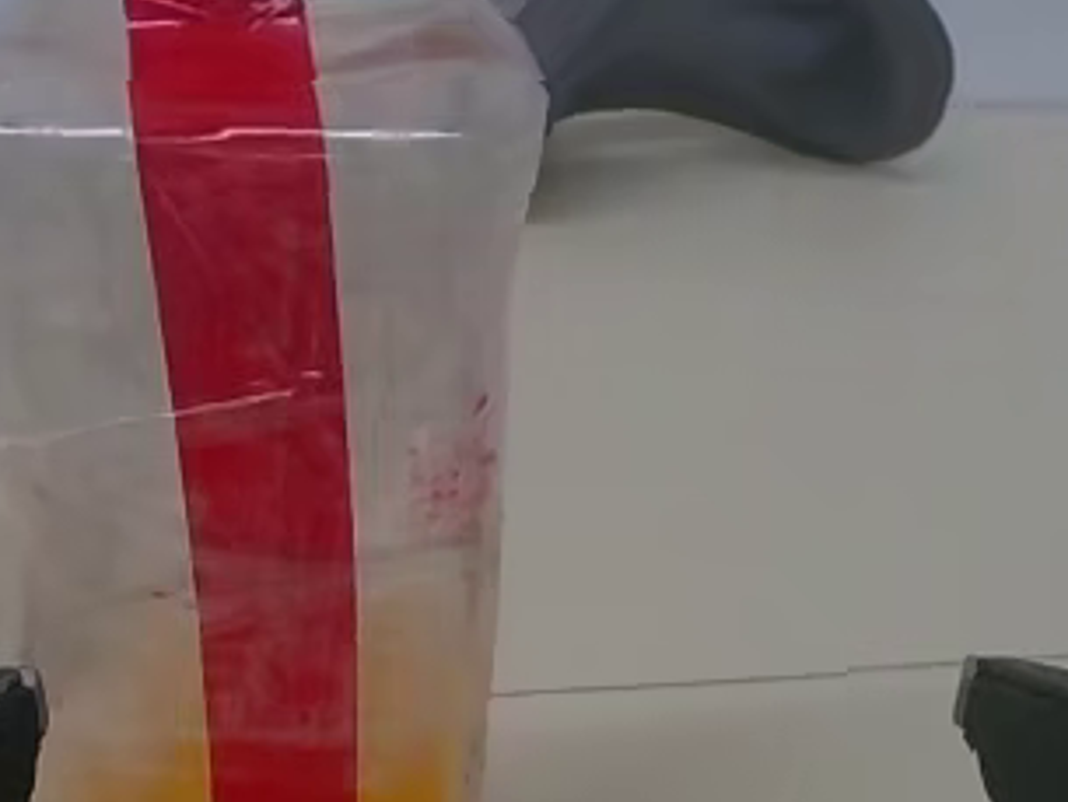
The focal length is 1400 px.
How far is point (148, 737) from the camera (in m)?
0.114
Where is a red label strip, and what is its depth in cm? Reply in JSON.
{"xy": [232, 155], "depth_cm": 9.3}
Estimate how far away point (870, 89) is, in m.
0.485
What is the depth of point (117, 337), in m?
0.099
